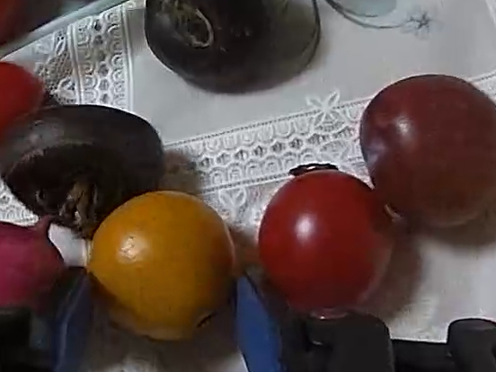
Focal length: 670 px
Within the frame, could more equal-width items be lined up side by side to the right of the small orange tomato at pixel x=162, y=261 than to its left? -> yes
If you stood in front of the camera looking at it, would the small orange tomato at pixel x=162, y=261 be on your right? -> yes
